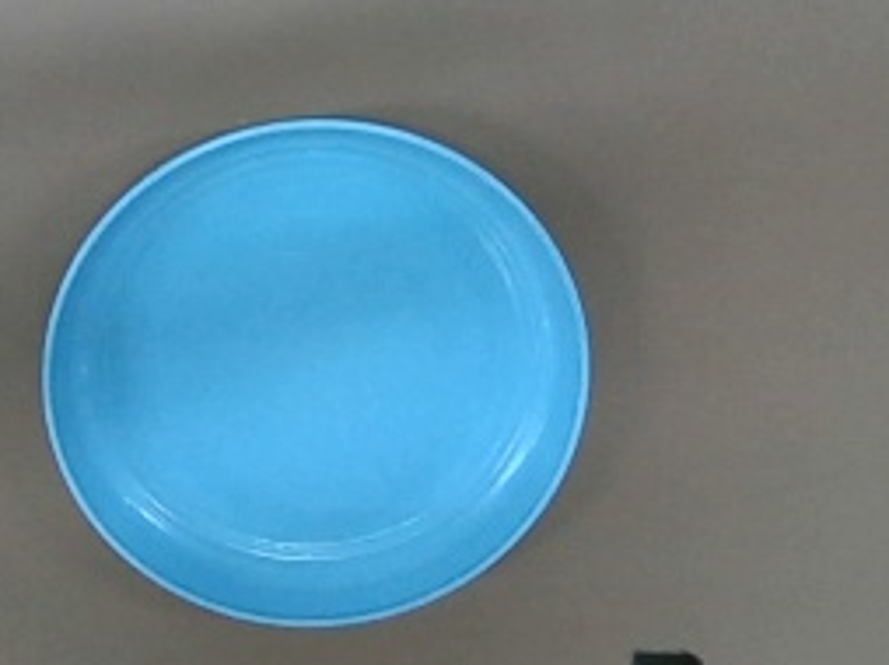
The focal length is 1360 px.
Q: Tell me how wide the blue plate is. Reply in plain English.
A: roughly 0.197 m
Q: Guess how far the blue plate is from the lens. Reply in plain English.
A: About 0.512 m.
